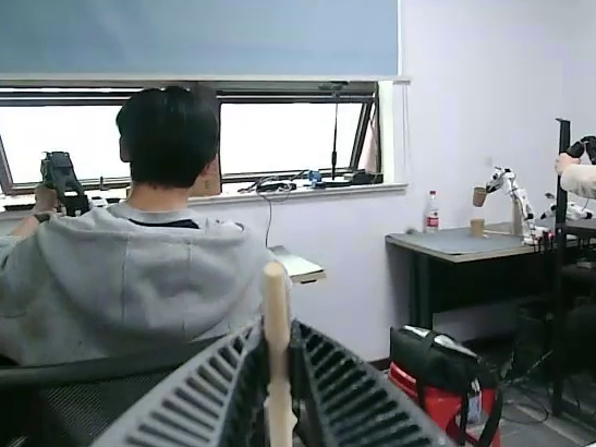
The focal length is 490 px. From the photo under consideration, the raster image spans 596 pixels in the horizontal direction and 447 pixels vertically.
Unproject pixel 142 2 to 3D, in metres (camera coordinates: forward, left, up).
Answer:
(2.162, 0.678, 0.960)

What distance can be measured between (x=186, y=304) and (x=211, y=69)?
1.771 m

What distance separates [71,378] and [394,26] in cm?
248.7

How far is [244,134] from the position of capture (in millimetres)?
2544

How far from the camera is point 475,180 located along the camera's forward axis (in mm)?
2839

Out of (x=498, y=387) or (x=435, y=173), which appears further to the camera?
(x=435, y=173)

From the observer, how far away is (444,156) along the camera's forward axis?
2758 mm

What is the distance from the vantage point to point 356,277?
259.7cm

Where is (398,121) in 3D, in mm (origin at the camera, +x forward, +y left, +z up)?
(2650, -533, 542)

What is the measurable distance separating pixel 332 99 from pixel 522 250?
3.984 feet

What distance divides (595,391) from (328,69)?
1920 millimetres

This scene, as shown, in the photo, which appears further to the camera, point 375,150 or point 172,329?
point 375,150

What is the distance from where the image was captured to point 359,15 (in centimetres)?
253.9

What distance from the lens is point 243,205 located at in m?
2.341

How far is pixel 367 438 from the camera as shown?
0.284 feet

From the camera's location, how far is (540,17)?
2.886 metres

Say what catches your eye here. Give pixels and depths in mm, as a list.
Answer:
- chopstick (276, 293): 121 mm
